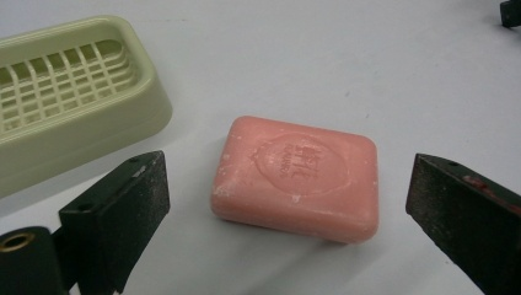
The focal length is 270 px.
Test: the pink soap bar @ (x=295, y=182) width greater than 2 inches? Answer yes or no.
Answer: Yes
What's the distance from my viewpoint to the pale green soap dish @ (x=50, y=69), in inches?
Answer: Roughly 6.6 inches
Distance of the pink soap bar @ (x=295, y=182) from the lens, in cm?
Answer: Roughly 12.0 centimetres
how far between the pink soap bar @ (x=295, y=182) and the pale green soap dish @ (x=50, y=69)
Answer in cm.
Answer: Roughly 17.0 centimetres
